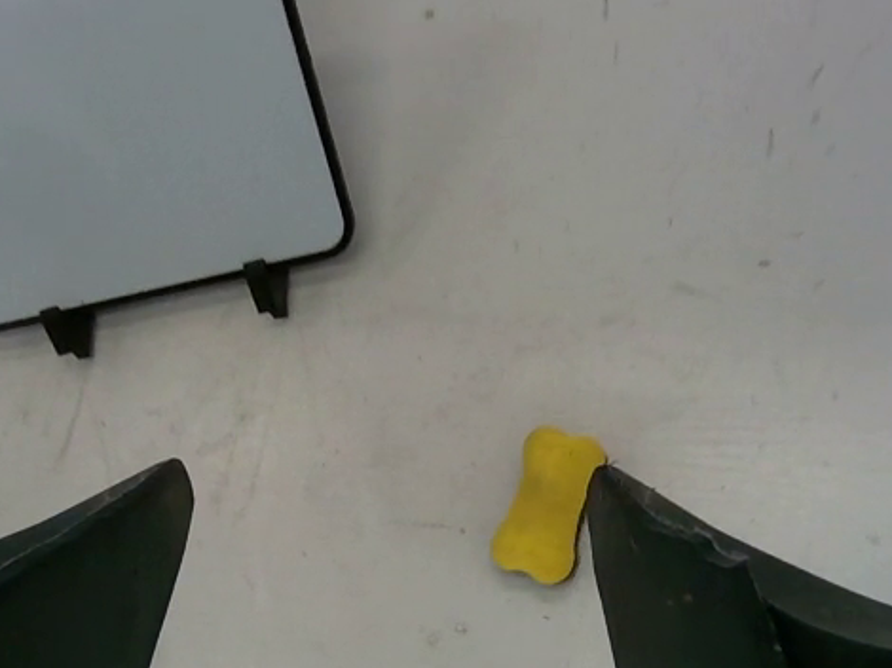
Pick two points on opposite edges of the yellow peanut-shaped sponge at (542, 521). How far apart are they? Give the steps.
Real size ≈ 6.8 cm
Edges: (527, 573), (569, 435)
Size in the image = √((569 − 527)² + (573 − 435)²) = 144 px
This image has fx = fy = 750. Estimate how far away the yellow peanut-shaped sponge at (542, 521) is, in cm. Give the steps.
Depth = focal length × real size ÷ size in the image = 750 × 6.8 ÷ 144 = 35.4 cm
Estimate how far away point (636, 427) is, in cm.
36.7
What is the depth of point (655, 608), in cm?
10.8
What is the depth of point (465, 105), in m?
0.449
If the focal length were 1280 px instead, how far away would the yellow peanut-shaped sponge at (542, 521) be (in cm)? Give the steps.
Depth = focal length × real size ÷ size in the image = 1280 × 6.8 ÷ 144 = 60.4 cm
